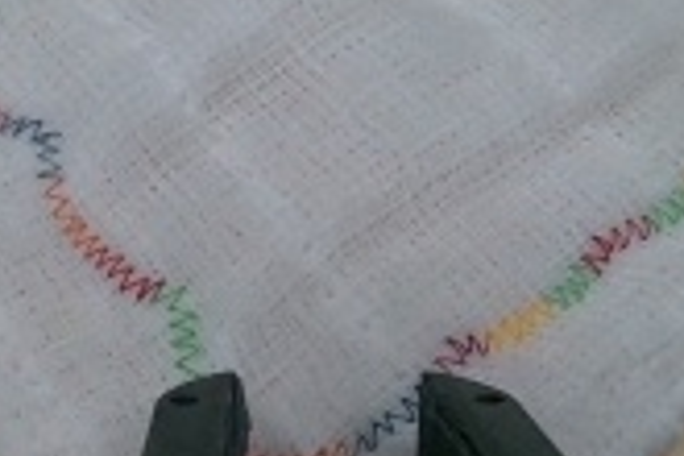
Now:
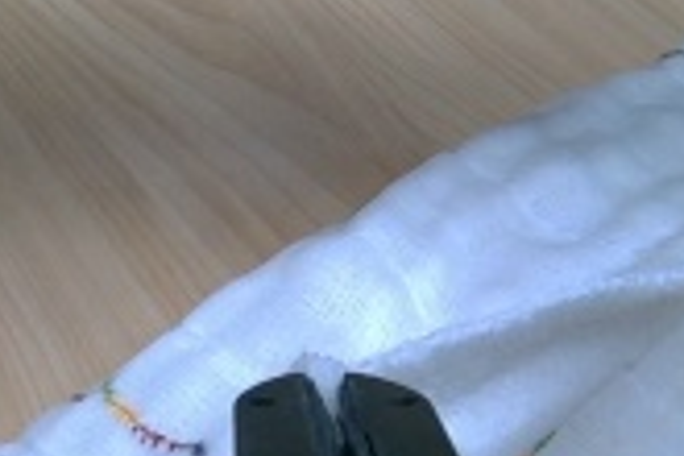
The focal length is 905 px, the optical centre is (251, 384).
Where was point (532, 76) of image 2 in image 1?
out of view
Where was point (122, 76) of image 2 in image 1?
out of view
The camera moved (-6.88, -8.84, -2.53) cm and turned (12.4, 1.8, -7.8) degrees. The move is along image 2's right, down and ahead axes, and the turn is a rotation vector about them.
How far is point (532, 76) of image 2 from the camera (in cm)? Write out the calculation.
Match in image 1: out of view, so can't triangulate
Depth by eye ≈ 30.1 cm
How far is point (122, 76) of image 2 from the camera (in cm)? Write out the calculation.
Match in image 1: out of view, so can't triangulate
Depth by eye ≈ 27.4 cm
